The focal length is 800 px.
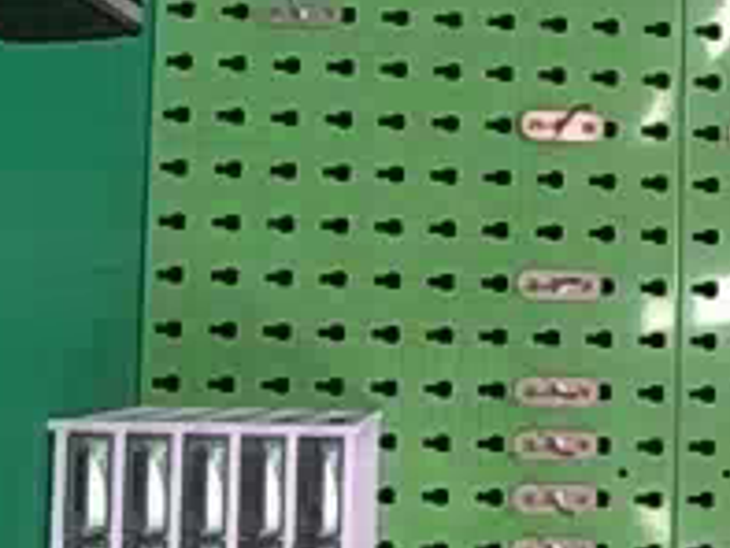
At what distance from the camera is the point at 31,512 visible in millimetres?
604

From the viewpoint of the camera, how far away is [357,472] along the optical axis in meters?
0.628

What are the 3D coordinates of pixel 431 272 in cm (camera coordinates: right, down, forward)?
(6.4, -0.1, 74.9)

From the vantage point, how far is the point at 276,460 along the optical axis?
0.599 meters

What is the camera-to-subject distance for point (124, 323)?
2.438ft

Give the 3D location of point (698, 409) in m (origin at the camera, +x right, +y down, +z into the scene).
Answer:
(0.311, 0.126, 0.702)

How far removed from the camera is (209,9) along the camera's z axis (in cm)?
80.2

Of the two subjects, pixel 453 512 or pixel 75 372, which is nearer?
pixel 75 372

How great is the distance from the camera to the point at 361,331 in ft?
2.471

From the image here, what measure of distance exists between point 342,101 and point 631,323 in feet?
1.120

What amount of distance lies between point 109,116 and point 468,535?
1.560 feet

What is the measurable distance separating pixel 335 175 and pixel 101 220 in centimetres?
21.0

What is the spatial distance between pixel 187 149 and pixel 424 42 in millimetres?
242

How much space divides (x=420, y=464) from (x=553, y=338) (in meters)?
0.172

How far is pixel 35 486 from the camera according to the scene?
60.7 centimetres

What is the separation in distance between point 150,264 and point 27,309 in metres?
0.190

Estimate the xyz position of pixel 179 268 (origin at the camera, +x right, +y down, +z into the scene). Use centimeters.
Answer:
(-16.9, -0.4, 80.0)

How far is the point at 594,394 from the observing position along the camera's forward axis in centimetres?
71.7

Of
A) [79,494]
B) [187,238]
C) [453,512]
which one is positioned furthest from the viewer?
[187,238]

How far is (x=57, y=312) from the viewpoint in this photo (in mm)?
635

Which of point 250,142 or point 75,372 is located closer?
point 75,372

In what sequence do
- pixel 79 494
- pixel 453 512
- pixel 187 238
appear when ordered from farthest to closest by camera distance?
1. pixel 187 238
2. pixel 453 512
3. pixel 79 494
